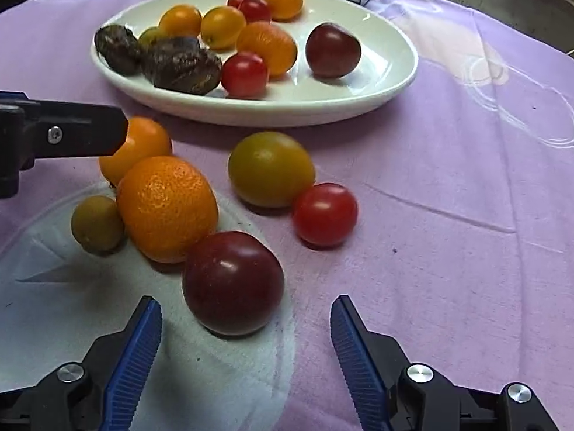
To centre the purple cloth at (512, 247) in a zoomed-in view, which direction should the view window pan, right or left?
Right
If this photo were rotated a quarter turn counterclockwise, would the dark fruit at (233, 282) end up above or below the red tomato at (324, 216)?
Below
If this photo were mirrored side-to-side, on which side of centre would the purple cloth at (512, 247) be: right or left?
Left
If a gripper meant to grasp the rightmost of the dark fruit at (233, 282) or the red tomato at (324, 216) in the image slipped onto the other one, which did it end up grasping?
The dark fruit
